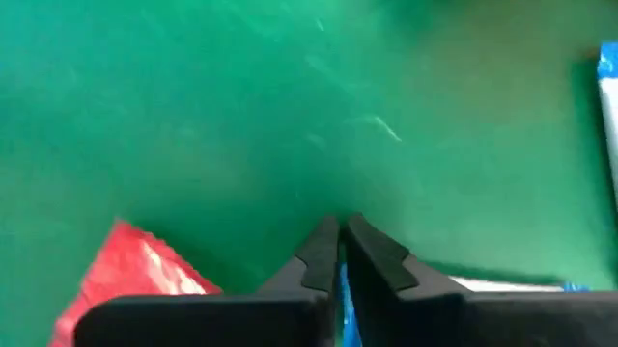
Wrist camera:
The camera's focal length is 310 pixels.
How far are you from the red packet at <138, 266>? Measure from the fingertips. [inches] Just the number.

2.7

